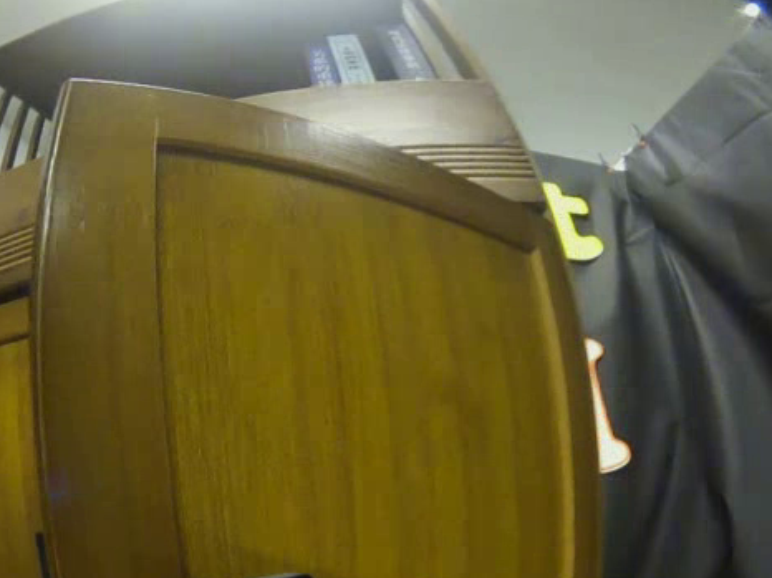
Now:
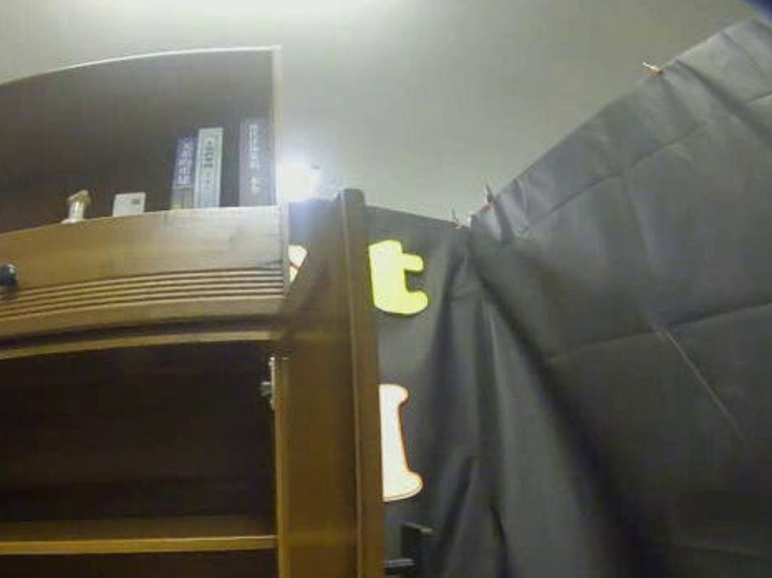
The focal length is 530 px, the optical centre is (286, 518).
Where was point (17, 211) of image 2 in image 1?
hidden
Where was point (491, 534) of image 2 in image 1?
[707, 511]
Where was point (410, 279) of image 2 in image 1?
[577, 222]
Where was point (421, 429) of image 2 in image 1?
[620, 390]
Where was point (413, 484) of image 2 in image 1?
[621, 454]
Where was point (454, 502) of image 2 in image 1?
[661, 476]
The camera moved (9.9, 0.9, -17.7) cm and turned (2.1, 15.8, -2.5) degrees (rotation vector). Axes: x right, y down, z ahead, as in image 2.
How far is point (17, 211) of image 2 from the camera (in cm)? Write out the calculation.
In image 1: hidden, so can't triangulate
Depth ≈ 64.7 cm
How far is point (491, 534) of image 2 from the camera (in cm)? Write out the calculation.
In image 1: (707, 511)
Lens distortion: too large to triangulate
Depth ≈ 117.4 cm
